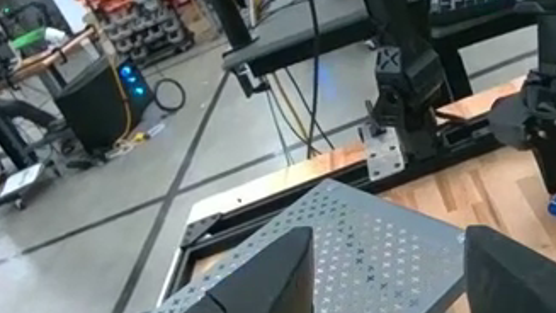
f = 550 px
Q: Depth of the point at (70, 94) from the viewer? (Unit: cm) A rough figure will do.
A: Close to 430 cm.
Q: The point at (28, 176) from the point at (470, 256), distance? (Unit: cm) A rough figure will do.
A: It's about 474 cm.
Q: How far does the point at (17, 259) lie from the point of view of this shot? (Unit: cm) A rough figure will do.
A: The point at (17, 259) sits about 351 cm away.
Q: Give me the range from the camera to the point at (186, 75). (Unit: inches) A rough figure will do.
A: About 211 in.
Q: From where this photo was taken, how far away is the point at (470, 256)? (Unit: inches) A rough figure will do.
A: Depth: 4 in.
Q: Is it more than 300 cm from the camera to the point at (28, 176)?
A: Yes.
